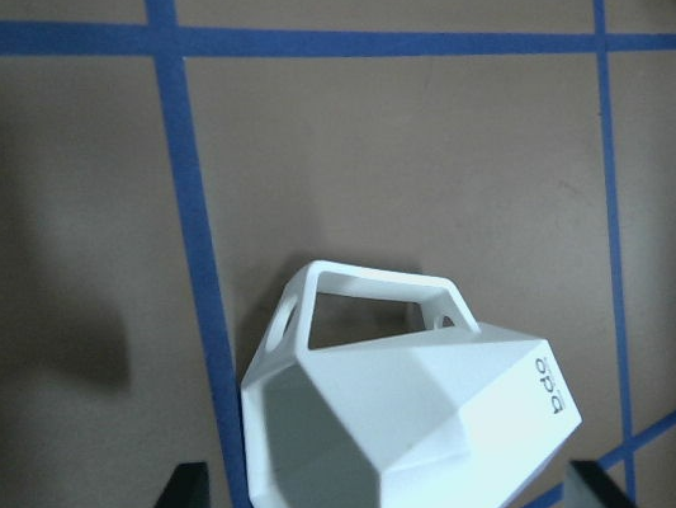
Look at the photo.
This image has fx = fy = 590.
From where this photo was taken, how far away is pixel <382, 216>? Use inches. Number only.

9.7

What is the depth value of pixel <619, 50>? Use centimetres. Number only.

33.1

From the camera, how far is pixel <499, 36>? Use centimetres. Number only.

27.8

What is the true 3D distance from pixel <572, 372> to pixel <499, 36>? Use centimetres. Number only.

18.1

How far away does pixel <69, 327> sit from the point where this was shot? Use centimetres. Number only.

18.2

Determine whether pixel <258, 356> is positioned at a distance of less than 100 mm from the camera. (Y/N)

N.

